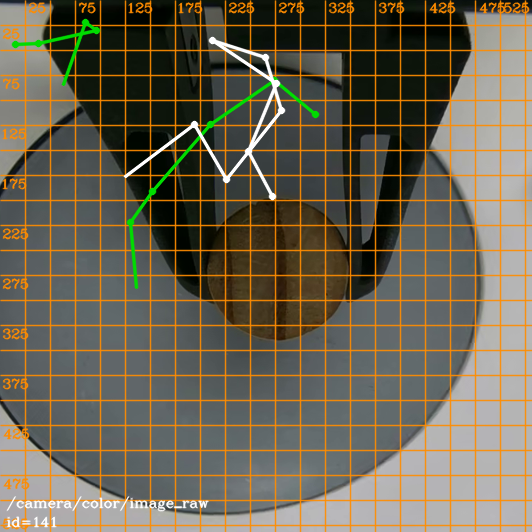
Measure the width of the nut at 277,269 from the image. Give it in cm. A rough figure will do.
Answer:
4 cm
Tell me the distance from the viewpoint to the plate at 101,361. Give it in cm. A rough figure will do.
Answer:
24 cm
